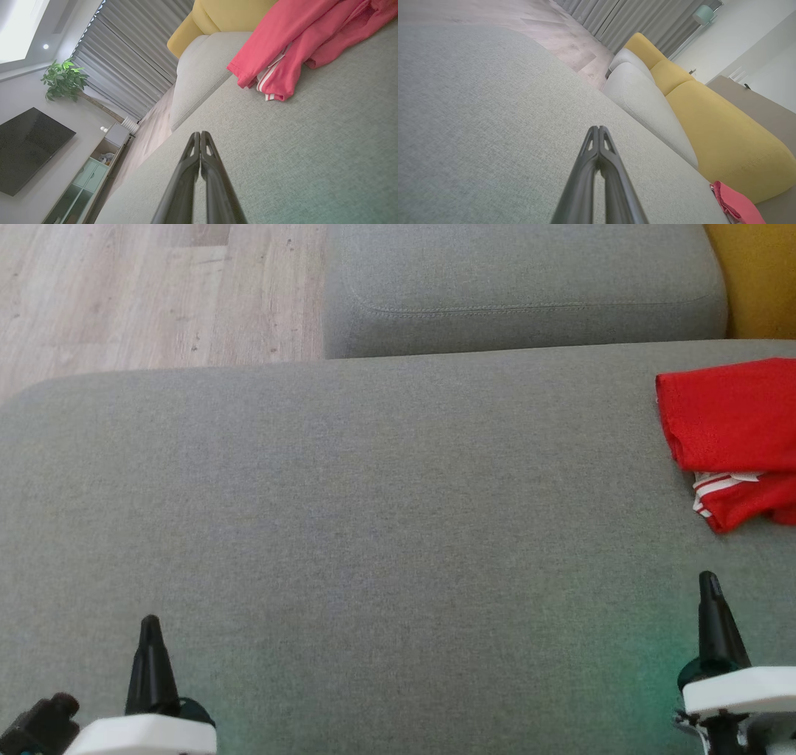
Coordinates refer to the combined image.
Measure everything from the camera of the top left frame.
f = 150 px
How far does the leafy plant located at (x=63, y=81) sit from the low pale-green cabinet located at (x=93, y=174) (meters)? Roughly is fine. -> About 1.82 m apart.
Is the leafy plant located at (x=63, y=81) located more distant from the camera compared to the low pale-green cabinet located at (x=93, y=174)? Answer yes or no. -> yes
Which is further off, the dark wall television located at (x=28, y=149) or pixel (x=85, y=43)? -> Pixel (x=85, y=43), it's more distant.
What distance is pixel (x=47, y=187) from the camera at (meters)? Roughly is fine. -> Roughly 1.79 m from the viewpoint.
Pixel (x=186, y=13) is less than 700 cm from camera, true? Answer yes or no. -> yes
